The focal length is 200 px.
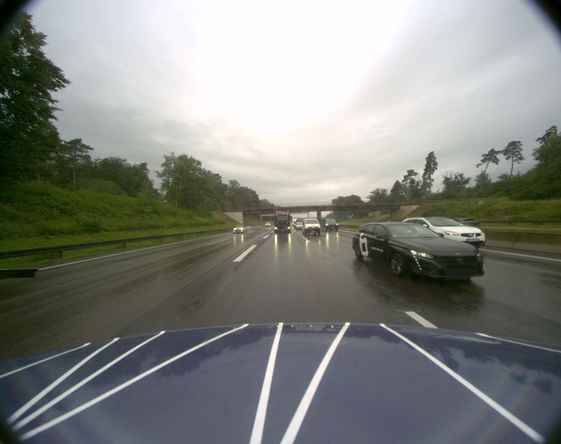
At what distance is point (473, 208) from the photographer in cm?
3960

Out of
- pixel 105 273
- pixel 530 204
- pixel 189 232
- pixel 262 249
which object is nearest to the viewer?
pixel 105 273

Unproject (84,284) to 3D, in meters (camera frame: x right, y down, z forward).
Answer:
(-5.94, 1.82, 5.95)

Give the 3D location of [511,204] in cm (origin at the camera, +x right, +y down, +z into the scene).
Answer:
(4314, -366, 3696)

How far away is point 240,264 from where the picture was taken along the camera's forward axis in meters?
8.00

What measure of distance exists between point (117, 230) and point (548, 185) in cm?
6310

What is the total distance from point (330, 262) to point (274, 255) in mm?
3231

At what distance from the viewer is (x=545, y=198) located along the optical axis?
113ft

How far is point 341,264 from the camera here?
7.52 metres

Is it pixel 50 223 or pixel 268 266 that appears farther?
pixel 50 223

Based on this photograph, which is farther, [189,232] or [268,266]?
[189,232]

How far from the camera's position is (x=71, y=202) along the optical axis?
677 inches

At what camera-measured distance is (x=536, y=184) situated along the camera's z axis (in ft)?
119

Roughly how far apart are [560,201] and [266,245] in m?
42.3

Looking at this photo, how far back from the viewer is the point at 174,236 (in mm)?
20143

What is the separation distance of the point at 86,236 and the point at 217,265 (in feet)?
40.7

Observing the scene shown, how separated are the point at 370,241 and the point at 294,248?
655 cm

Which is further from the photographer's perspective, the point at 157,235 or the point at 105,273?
the point at 157,235

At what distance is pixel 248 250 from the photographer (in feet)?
39.3

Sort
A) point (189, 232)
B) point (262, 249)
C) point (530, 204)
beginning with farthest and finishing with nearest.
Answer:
point (530, 204)
point (189, 232)
point (262, 249)

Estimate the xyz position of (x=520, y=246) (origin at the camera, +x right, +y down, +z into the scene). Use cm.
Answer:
(1042, 98, 860)

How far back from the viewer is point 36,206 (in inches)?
567

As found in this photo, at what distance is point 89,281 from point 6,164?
14.0 metres
